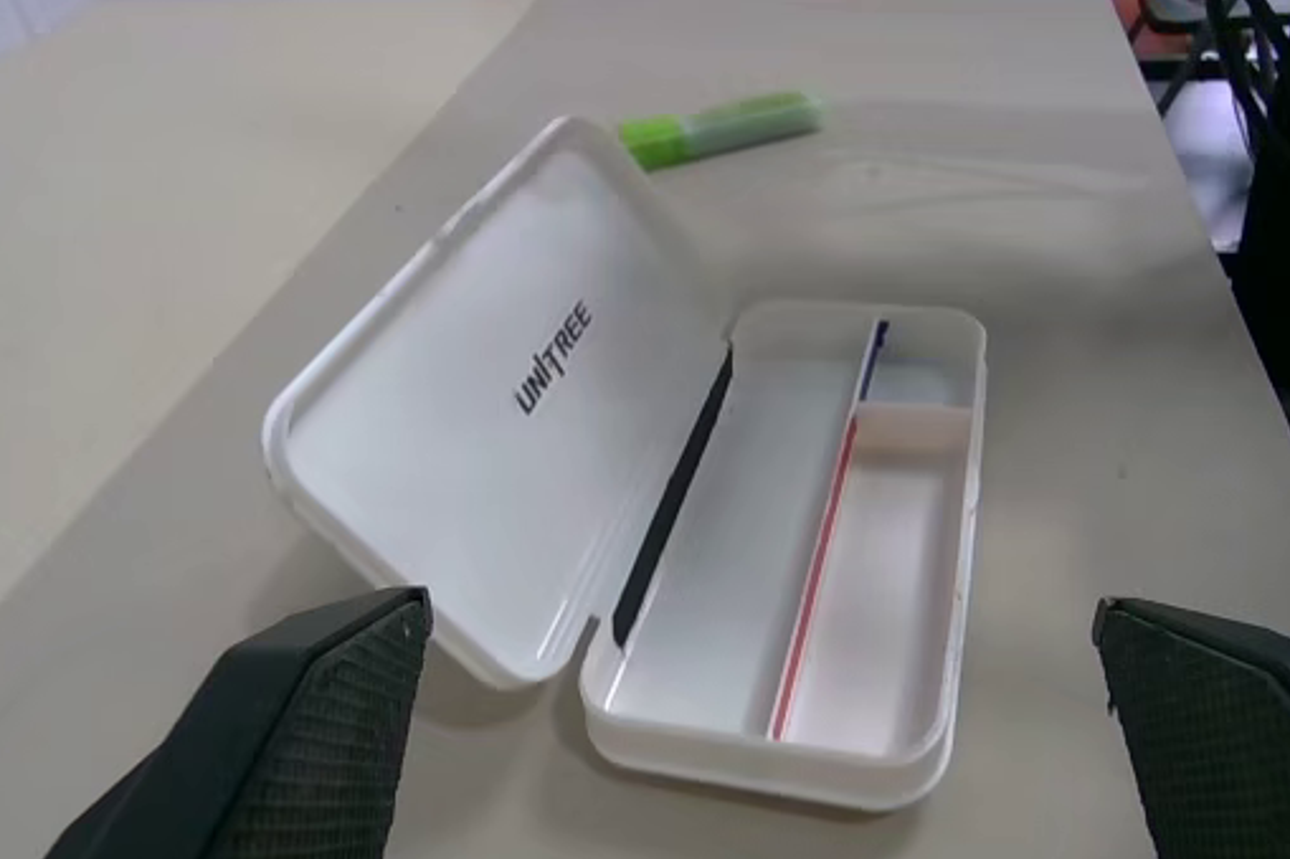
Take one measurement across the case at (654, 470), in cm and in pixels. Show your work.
True span: about 15.5 cm
Edge pixels: (356, 319), (964, 627)
Span in pixels = sqrt((964 - 356)^2 + (627 - 319)^2) = 682 px
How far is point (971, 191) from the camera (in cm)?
43.6
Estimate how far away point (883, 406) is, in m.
0.298
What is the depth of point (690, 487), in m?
0.296
